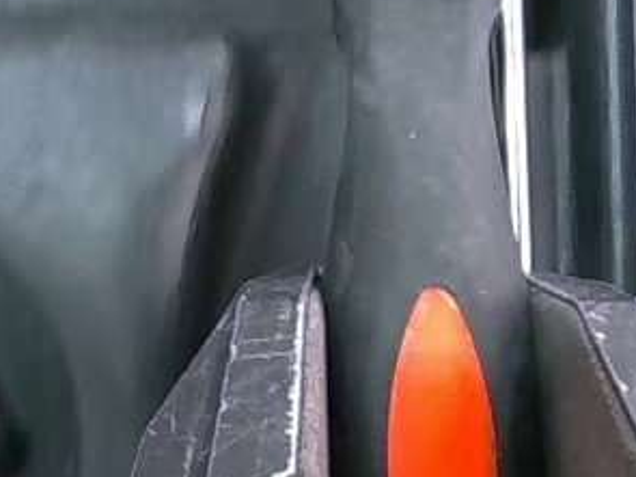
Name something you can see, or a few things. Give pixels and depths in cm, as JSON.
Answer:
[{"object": "handle", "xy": [425, 298], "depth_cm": 8.0}]

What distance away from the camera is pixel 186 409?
2.68 inches

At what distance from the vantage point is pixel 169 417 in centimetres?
6.7

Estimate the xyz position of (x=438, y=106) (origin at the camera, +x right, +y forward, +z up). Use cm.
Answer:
(1.2, 8.6, 1.3)

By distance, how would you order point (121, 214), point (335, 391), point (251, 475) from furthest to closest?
point (121, 214) → point (335, 391) → point (251, 475)

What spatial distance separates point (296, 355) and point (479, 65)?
0.037 meters

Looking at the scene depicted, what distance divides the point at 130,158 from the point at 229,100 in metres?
0.016

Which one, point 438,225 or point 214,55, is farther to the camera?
point 214,55

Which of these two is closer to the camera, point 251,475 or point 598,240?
point 251,475

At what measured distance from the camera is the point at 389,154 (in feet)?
0.281

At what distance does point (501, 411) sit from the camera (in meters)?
0.078

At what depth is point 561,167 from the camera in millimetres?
125

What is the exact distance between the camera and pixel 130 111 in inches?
4.20

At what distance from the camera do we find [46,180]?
0.104 m

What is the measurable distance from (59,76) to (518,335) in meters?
0.064

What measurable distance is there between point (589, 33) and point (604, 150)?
1.7cm

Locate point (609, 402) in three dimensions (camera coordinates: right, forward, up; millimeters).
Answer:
(23, 66, -13)

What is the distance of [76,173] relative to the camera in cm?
10.5
